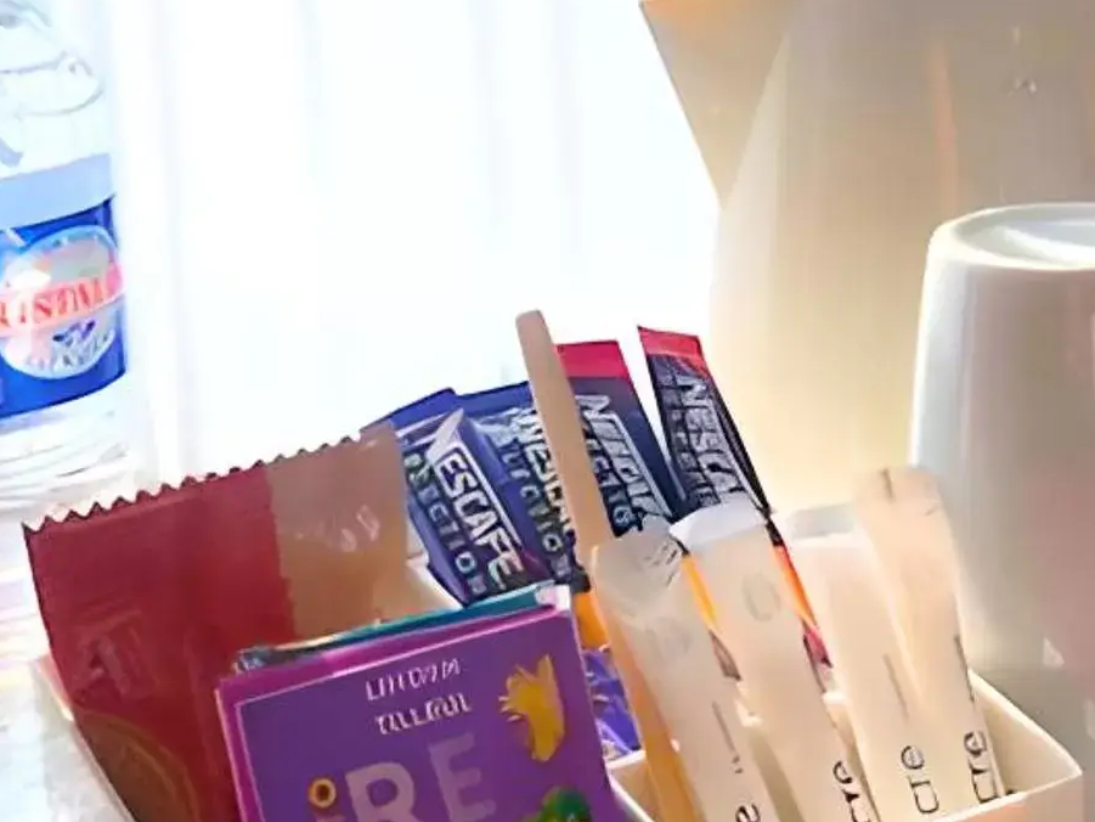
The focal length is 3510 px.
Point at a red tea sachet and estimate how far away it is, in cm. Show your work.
Pixel: (212, 609)
Edges: (84, 741), (389, 429)
Apparent size = sqrt((389 - 84)**2 + (741 - 429)**2) = 436 px
Actual size ~ 7.7 cm
Distance from the camera = focal length * actual size / apparent size = 3510 * 7.7 / 436 = 62.0 cm
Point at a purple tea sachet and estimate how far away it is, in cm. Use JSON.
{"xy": [427, 805], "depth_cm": 55.7}
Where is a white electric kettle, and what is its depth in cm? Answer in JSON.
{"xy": [1005, 114], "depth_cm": 73.1}
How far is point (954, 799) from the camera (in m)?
0.599
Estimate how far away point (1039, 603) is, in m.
0.624
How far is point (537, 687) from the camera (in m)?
0.570
